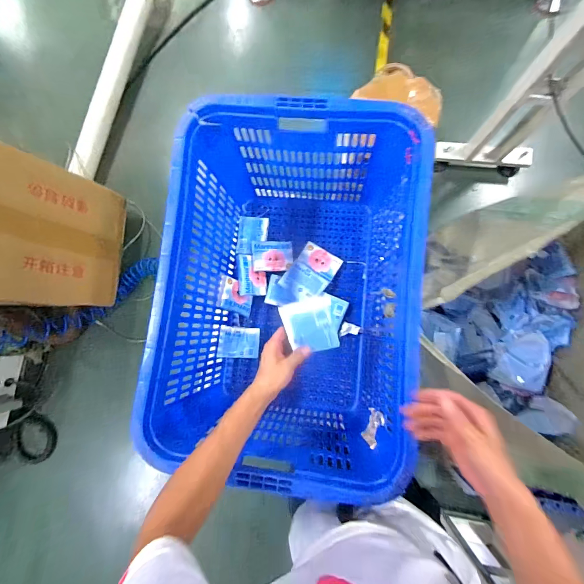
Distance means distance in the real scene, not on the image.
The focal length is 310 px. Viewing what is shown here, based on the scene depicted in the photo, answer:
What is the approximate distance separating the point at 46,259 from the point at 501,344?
1.680 m

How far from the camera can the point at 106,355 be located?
1762 mm

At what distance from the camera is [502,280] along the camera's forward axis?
0.832 meters

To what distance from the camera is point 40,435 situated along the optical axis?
1744mm

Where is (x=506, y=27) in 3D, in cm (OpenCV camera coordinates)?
(135.9, -167.9, 195.9)

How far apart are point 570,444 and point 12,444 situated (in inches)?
96.11

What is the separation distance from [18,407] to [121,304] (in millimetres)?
814

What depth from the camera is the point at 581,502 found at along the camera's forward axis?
60.0cm

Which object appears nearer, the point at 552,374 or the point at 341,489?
the point at 341,489

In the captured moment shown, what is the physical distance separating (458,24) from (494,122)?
108.2cm

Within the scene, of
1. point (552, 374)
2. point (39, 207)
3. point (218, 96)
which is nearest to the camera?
point (218, 96)

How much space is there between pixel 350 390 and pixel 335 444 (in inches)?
9.21

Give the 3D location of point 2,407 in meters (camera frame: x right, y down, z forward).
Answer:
(-1.503, 0.601, 1.604)

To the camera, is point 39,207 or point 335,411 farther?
point 39,207

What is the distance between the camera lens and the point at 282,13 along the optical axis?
211.0cm

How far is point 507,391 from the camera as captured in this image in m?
0.749

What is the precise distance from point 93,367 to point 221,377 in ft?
4.097

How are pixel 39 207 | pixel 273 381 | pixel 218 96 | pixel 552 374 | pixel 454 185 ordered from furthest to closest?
1. pixel 454 185
2. pixel 39 207
3. pixel 552 374
4. pixel 218 96
5. pixel 273 381

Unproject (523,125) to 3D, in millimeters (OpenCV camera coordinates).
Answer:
(1046, -754, 1397)

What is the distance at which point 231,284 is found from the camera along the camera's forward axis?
892 millimetres

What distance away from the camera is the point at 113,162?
180.1 cm

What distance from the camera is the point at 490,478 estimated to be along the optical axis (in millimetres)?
374
